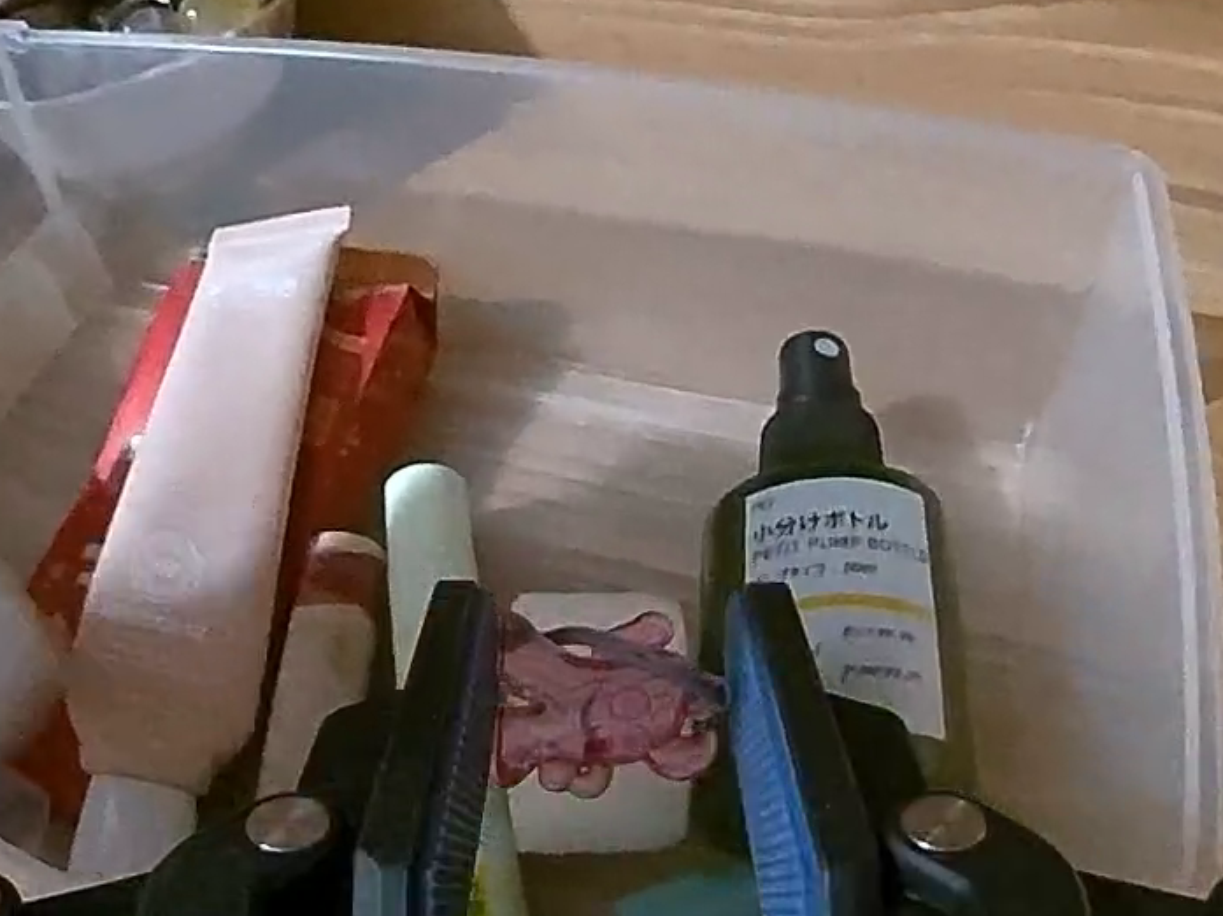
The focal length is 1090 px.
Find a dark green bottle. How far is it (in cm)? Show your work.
Pixel: (829, 522)
Edges: (702, 576), (946, 553)
Apparent span = sqrt((946 - 702)**2 + (576 - 553)**2) = 245 px
Physical span ~ 3.7 cm
Depth = focal length * physical span / apparent span = 1090 * 3.7 / 245 = 16.5 cm
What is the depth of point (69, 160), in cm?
24.5
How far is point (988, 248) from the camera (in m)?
0.189
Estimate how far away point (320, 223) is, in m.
0.216
